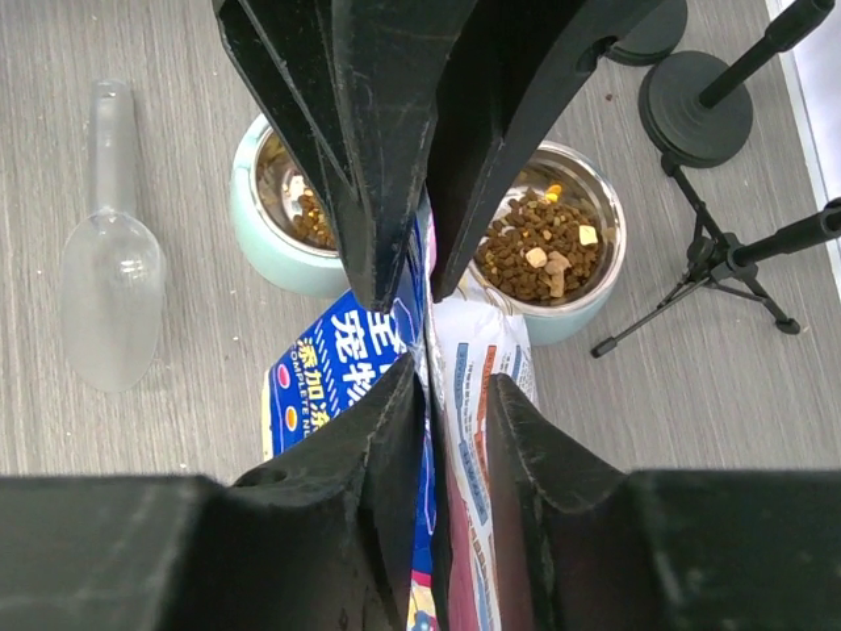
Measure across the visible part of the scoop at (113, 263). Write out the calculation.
Actual span ≈ 22.4 cm
Edge pixels: (108, 391), (122, 83)
Apparent span = √((122 − 108)² + (391 − 83)²) = 308 px
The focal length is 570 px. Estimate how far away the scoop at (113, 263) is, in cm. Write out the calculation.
Distance = focal length × actual span / apparent span = 570 × 22.4 / 308 = 41.5 cm
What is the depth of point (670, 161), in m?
0.50
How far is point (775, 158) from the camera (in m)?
0.54
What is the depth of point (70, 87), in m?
0.42
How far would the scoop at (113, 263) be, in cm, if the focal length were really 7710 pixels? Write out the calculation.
Distance = focal length × actual span / apparent span = 7710 × 22.4 / 308 = 560.7 cm
